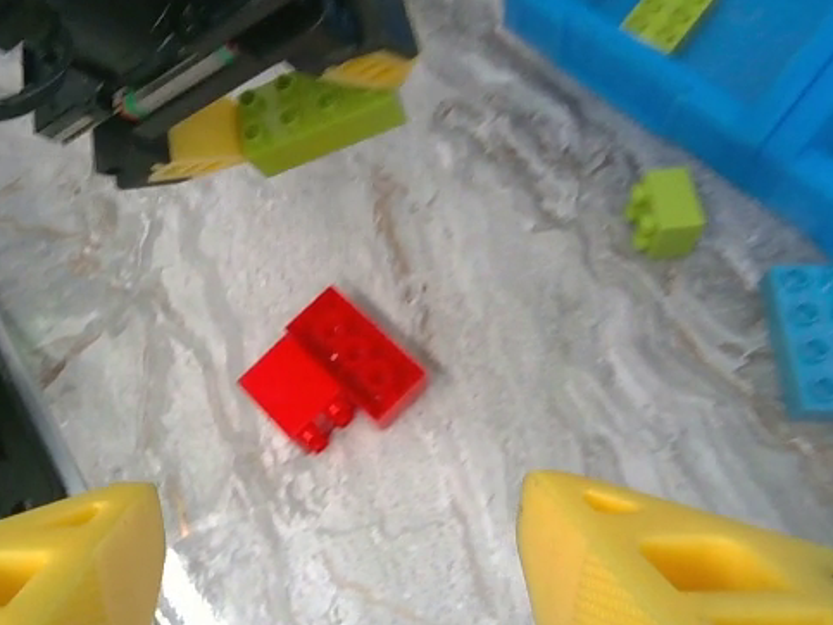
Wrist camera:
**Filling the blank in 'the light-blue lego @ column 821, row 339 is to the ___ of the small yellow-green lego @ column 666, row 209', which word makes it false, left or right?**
left

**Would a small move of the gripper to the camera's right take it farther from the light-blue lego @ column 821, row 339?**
no

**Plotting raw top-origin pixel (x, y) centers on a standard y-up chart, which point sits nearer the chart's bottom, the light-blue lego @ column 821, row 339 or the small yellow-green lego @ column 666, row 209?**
the small yellow-green lego

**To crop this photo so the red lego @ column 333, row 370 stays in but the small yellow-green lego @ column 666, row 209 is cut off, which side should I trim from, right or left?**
right

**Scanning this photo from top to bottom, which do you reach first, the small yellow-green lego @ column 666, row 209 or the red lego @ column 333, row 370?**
the small yellow-green lego

